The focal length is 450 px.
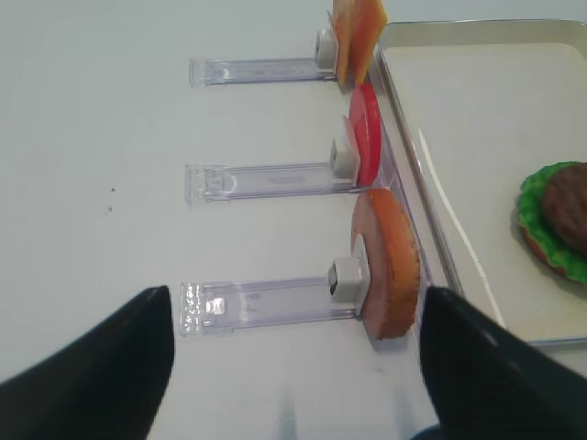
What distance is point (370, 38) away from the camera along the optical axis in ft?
1.306

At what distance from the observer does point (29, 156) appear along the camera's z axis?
0.424m

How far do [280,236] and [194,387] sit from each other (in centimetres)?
12.9

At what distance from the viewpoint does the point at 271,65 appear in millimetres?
495

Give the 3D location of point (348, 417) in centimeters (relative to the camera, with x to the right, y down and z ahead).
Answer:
(3.4, 13.8, 28.6)

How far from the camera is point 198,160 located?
0.416m

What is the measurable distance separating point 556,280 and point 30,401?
357 millimetres

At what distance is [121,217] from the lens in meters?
0.382

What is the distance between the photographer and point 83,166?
416 millimetres

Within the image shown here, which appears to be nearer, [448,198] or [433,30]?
[448,198]

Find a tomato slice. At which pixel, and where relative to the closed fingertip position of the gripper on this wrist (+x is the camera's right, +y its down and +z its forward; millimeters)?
(366, 137), offset (54, -76, 226)

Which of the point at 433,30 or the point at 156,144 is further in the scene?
the point at 433,30

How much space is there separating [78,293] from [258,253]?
13.9 cm

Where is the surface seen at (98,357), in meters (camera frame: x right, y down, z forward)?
(-0.035, 0.028, 0.081)

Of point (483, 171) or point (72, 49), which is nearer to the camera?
point (483, 171)

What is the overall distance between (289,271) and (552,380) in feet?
0.919

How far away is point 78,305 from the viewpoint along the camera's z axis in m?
0.338

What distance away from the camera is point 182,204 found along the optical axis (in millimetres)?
388
